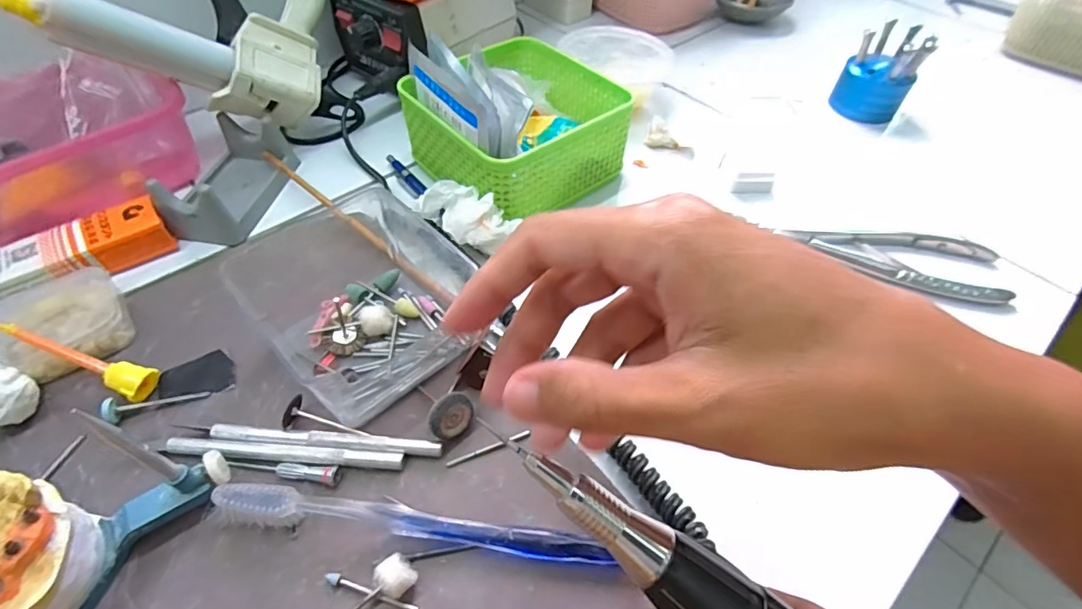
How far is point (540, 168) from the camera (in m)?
0.347
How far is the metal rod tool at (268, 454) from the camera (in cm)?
24.7
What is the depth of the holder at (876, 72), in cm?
45.3
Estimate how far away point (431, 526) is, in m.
0.218
